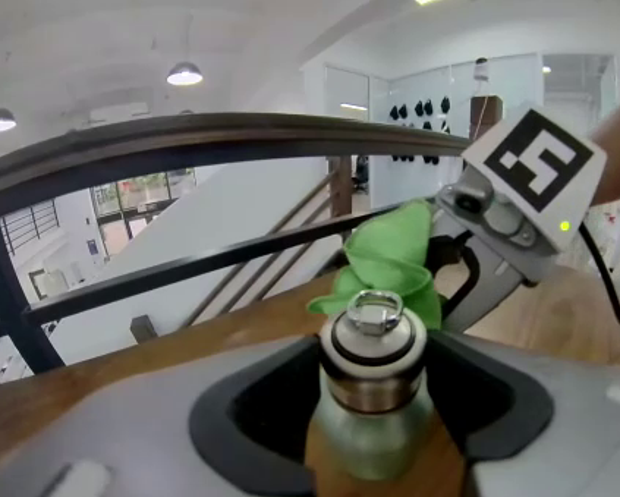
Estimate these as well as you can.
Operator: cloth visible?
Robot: yep
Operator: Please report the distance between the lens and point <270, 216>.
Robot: 2.05m
